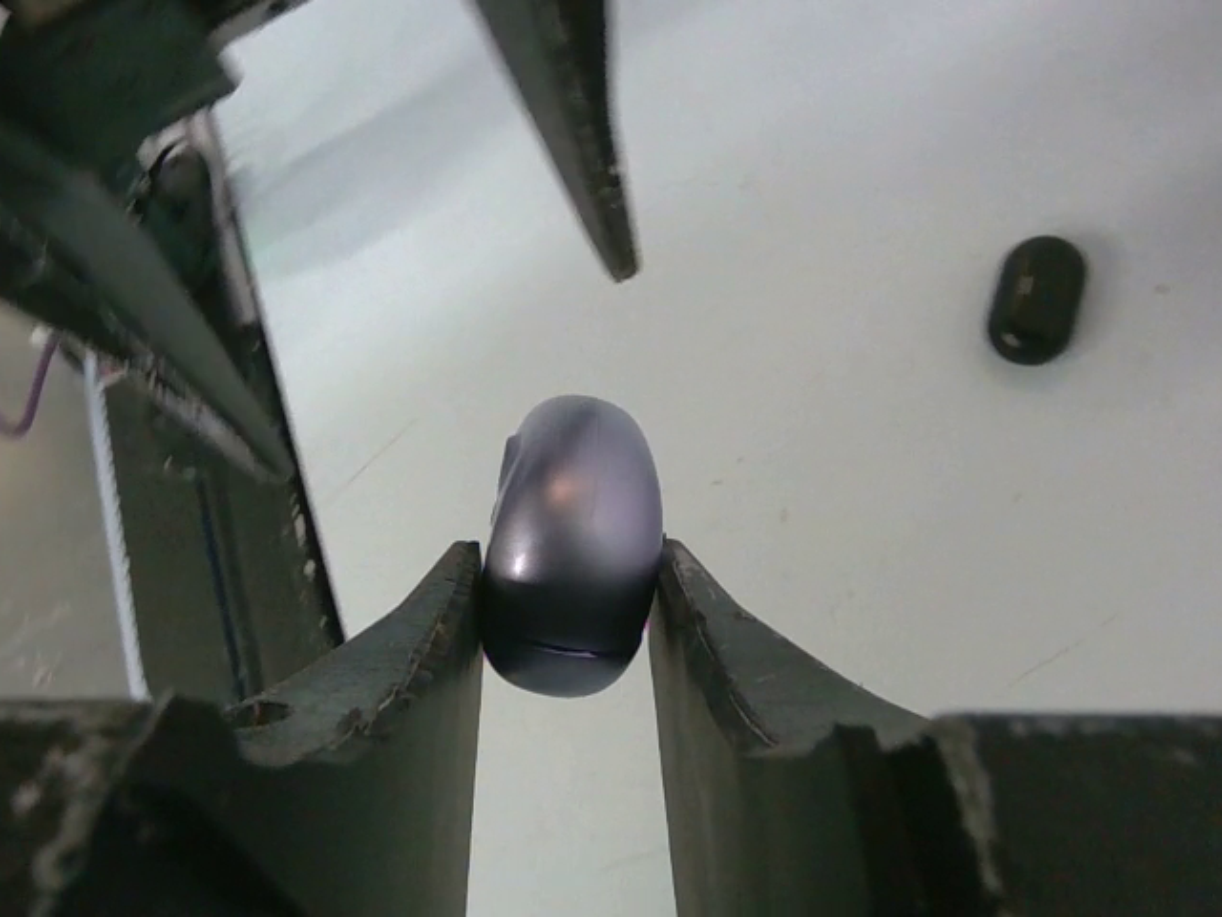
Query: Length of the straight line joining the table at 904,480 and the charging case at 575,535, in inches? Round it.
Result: 13 inches
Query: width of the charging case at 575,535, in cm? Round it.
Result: 3 centimeters
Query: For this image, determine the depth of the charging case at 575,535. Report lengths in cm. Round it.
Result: 12 centimeters
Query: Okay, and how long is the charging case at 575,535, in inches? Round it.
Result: 2 inches
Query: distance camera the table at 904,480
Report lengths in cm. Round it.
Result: 40 centimeters
